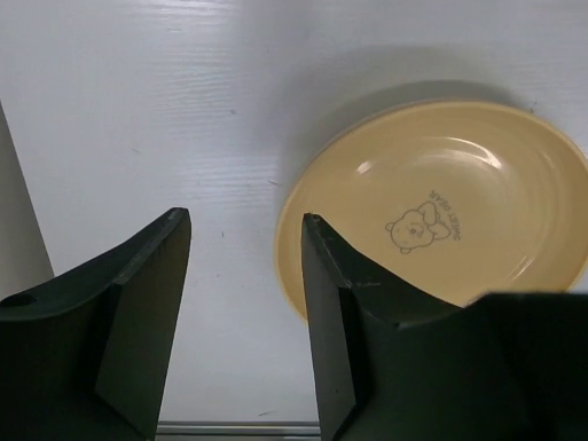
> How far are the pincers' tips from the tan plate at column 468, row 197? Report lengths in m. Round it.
It's 0.21 meters.
